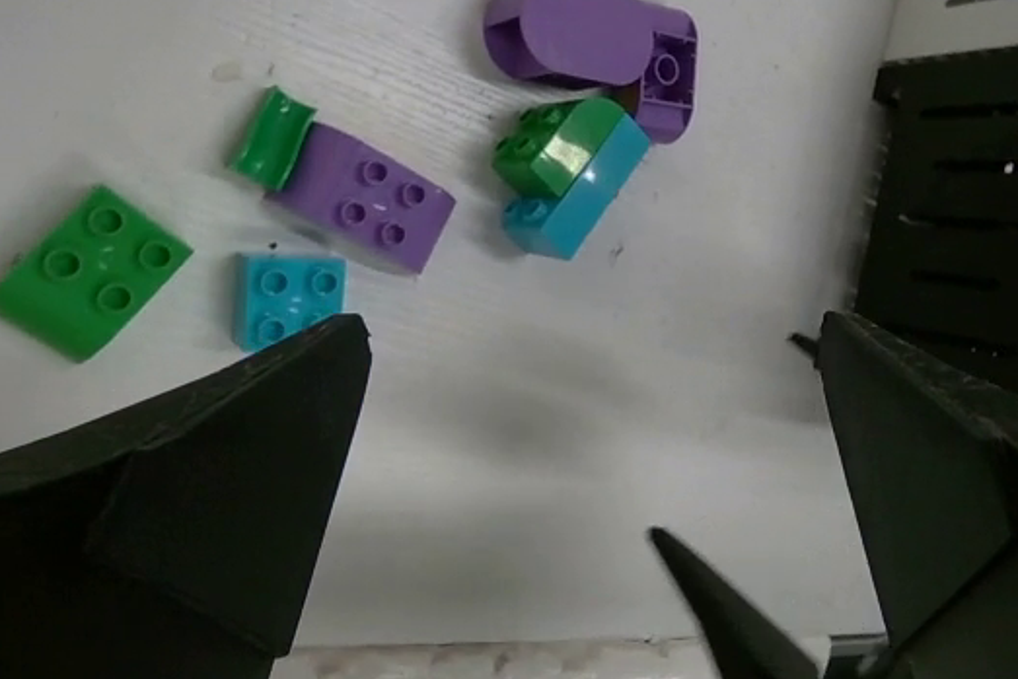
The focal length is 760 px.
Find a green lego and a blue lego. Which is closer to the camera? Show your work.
Green lego: pixel (74, 292), depth ≈ 21.5 cm
Blue lego: pixel (287, 294), depth ≈ 25.0 cm
Depths: 21.5 < 25.0
Closer to the camera: green lego
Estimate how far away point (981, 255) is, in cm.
38.5
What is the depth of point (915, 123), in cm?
43.4
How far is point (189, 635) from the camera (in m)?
0.090
